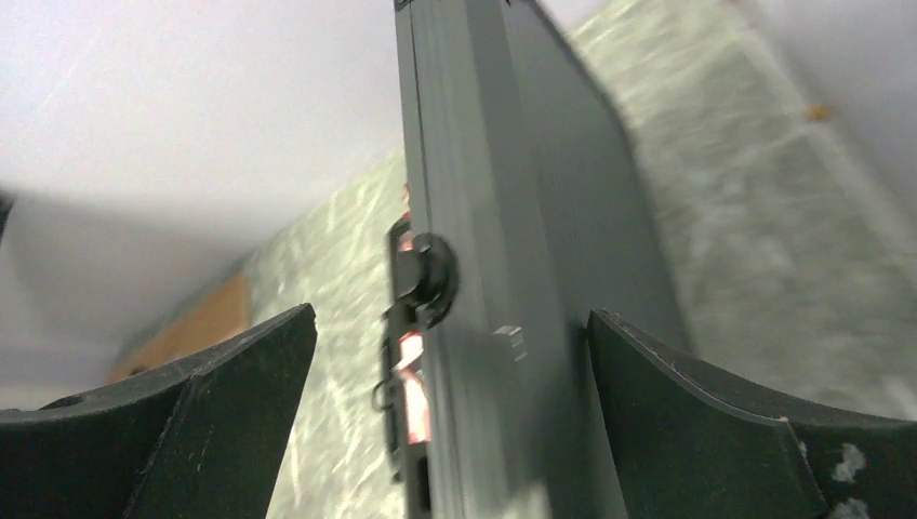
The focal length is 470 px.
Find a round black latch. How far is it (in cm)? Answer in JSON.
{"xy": [425, 264], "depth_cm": 13.5}
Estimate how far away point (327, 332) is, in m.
0.579
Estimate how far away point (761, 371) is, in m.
0.317
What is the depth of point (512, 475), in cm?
11.2
